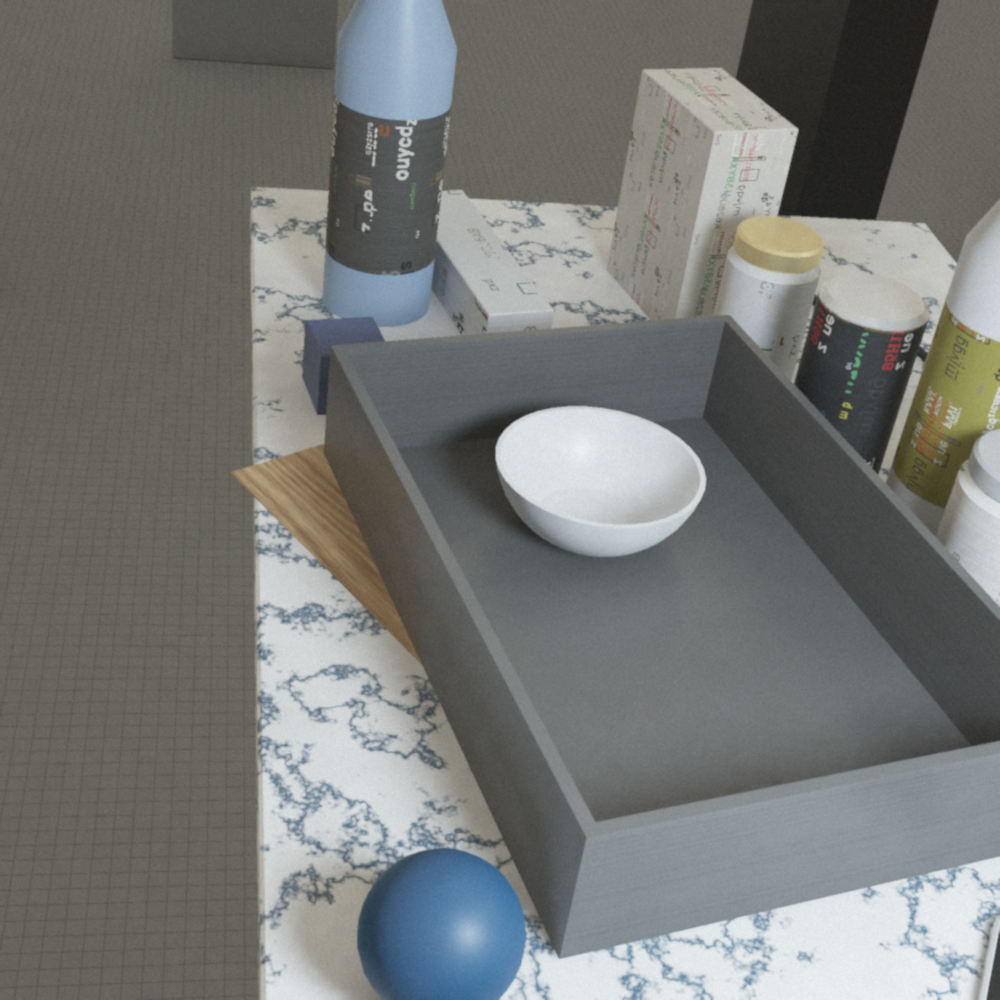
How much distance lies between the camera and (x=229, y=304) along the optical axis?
250.9 centimetres

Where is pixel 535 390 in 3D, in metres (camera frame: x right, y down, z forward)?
(0.022, -0.067, 0.942)

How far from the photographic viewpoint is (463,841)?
689 millimetres

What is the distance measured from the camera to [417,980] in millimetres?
573

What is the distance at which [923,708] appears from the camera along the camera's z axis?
795mm

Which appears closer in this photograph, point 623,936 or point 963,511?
point 623,936

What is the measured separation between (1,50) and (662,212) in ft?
8.55

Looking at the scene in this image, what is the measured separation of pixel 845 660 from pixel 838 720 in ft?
0.16

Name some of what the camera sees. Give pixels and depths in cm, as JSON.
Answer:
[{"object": "box", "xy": [693, 186], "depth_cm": 103.0}, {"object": "jar", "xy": [772, 284], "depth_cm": 97.3}]

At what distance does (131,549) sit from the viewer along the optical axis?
1967mm

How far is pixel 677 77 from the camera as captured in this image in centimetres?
107.1

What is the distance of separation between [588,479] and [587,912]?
33.8 cm

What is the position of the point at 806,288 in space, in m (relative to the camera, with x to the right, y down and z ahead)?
(0.196, -0.135, 0.981)

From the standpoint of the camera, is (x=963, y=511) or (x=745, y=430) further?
(x=745, y=430)

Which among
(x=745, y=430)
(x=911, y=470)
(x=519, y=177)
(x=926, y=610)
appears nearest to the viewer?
(x=926, y=610)

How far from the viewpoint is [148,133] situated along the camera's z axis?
301.7cm

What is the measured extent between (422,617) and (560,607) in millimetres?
91

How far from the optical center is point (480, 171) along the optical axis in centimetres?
306.3
